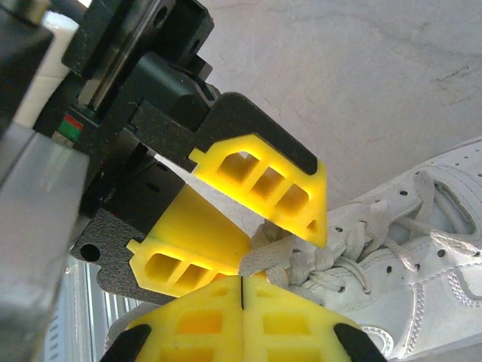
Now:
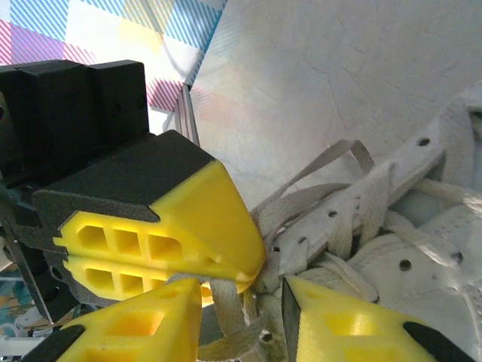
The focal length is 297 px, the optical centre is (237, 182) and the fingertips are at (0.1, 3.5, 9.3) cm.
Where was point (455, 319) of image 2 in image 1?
[405, 303]
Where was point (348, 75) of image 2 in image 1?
[297, 117]
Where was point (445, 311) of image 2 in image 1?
[402, 299]
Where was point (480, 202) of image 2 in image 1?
[439, 236]
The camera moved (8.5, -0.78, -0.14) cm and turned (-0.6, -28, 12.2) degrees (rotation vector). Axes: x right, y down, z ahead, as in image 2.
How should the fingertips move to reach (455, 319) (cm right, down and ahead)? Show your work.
Same point in image 1: (405, 303)
Lens distortion: small
Without the rotation = (405, 303) rotated by (0.6, 28, -12.2) degrees = (747, 292)
Parallax in x = 747 - 455 = 292 px
Pixels from centre = 747 - 237 = 510 px
Depth = (focal length · move right - pixels from centre · move ahead) / parallax = (297 · 8.5 - 510 · (-0.14)) / 292 = (2524.5 - (-71.4)) / 292 = 2595.9 / 292 = 8.9 cm
Right of the camera = (x - centre x) · depth / focal length = (455 - 237) · 8.9 / 297 = 6.5 cm
Down from the camera = (y - centre y) · depth / focal length = (319 - 182) · 8.9 / 297 = 4.1 cm
Offset = (right, down, depth) - fingertips = (6.5, 4.1, 8.9) - (0.1, 3.5, 9.3) = (6.4, 0.6, -0.4) cm
Between the fingers? no
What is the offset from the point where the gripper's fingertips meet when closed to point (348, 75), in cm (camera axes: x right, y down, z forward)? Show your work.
Same point in image 1: (297, 117)
Lens distortion: small
Without the rotation = (297, 117) rotated by (0.6, 28, -12.2) degrees = (458, 65)
Parallax in x = 458 - 348 = 110 px
Pixels from centre = 458 - 237 = 221 px
Depth = (focal length · move right - pixels from centre · move ahead) / parallax = (297 · 8.5 - 221 · (-0.14)) / 110 = (2524.5 - (-30.94)) / 110 = 2555.44 / 110 = 23.2 cm
Right of the camera = (x - centre x) · depth / focal length = (348 - 237) · 23.2 / 297 = 8.7 cm
Down from the camera = (y - centre y) · depth / focal length = (75 - 182) · 23.2 / 297 = -8.4 cm
Offset = (right, down, depth) - fingertips = (8.7, -8.4, 23.2) - (0.1, 3.5, 9.3) = (8.6, -11.9, 13.9) cm
Between the fingers? no
